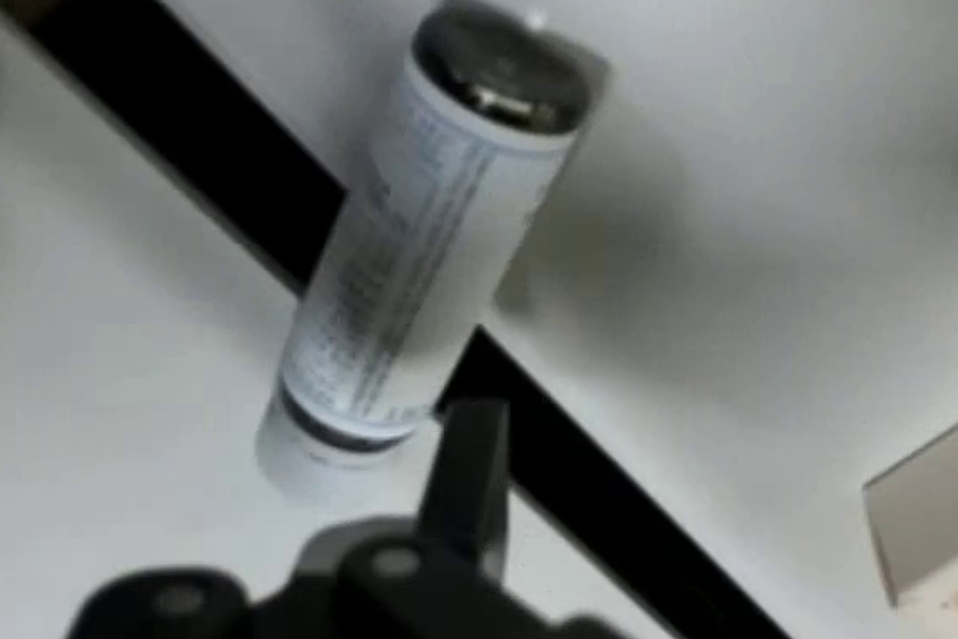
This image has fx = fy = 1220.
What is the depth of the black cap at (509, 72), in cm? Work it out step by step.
Actual size ≈ 2.4 cm
Edge pixels: (422, 22), (584, 116)
Apparent size = √((584 − 422)² + (116 − 22)²) = 187 px
Depth = focal length × actual size / apparent size = 1220 × 2.4 / 187 = 15.7 cm
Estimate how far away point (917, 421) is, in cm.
21.1
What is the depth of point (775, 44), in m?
0.167
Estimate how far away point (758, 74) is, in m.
0.169
